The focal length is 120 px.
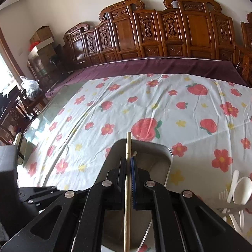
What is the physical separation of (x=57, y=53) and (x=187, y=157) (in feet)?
6.858

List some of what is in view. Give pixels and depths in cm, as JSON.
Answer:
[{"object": "tray", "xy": [167, 155], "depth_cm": 21.0}]

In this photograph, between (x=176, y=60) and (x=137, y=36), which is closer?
(x=176, y=60)

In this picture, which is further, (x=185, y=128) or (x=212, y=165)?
(x=185, y=128)

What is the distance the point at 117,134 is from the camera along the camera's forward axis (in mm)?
334

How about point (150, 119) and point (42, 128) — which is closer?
point (150, 119)

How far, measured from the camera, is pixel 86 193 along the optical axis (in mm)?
71

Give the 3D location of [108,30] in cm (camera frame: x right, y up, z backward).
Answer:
(-18.9, 103.5, -97.4)

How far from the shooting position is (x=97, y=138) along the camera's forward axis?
1.128 ft

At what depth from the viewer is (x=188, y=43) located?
74.3 centimetres

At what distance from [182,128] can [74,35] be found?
1.724 metres

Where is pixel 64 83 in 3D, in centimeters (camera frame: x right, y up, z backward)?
(-73.7, 51.4, -123.0)

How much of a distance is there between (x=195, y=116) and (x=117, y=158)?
238 mm

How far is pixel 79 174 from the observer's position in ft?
0.922

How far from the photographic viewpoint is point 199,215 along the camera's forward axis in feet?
0.154

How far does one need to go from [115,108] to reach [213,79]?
0.421 meters

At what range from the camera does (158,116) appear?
331 mm

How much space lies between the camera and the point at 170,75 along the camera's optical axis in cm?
45.6
